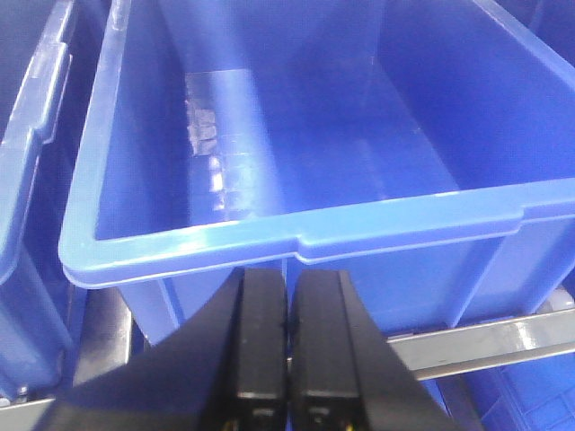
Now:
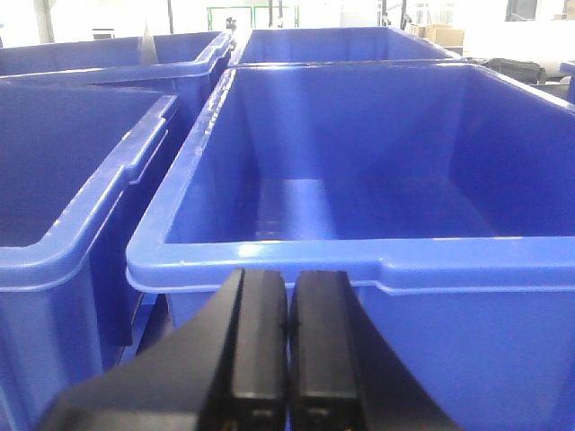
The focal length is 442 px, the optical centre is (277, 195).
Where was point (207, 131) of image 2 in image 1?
[116, 67]
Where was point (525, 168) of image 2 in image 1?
[444, 59]
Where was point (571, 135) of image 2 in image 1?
[487, 32]
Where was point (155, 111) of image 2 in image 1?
[52, 33]
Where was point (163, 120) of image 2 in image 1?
[64, 46]
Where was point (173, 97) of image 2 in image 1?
[70, 5]
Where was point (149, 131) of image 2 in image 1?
[51, 67]
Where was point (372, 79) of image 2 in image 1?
out of view
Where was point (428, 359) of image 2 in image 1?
hidden
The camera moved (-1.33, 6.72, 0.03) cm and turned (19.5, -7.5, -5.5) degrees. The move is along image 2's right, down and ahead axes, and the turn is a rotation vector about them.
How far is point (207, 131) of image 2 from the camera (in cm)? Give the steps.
In image 1: (116, 67)
Lens distortion: small
Corrected for the turn = (116, 67) rotated by (-19.5, 7.5, 5.5) degrees = (189, 212)
Parallax in y = 212 - 131 = 81 px
Pixels from centre = 212 - 195 = 17 px
Depth = (focal length · move down - pixels from centre · move ahead) / parallax = (442 · 6.72 - 17 · 0.03) / 81 = (2970.24 - 0.51) / 81 = 2969.73 / 81 = 36.7 cm
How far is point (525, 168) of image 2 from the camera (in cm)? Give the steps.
In image 1: (444, 59)
Lens distortion: small
Corrected for the turn = (444, 59) rotated by (-19.5, 7.5, 5.5) degrees = (512, 230)
Parallax in y = 230 - 168 = 62 px
Pixels from centre = 230 - 195 = 35 px
Depth = (focal length · move down - pixels from centre · move ahead) / parallax = (442 · 6.72 - 35 · 0.03) / 62 = (2970.24 - 1.05) / 62 = 2969.19 / 62 = 47.9 cm
